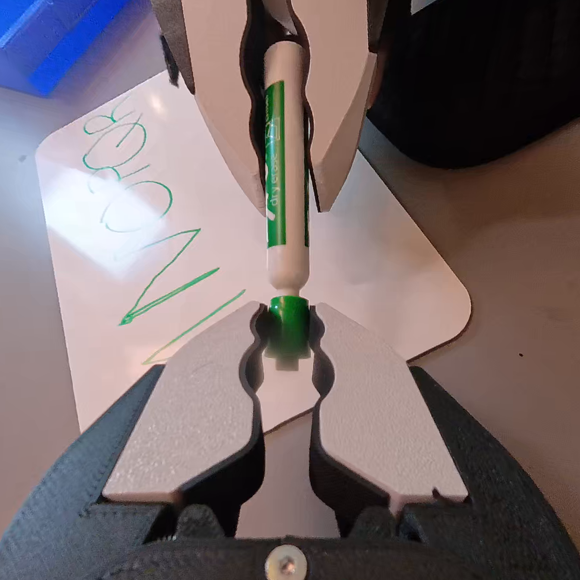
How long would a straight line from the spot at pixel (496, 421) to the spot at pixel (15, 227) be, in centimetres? 36.4
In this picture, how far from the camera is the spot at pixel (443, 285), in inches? 7.4
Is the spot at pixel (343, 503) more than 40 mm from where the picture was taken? yes
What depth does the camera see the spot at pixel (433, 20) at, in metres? 0.252
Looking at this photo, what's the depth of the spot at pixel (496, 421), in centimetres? 15.5
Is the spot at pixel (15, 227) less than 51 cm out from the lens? yes
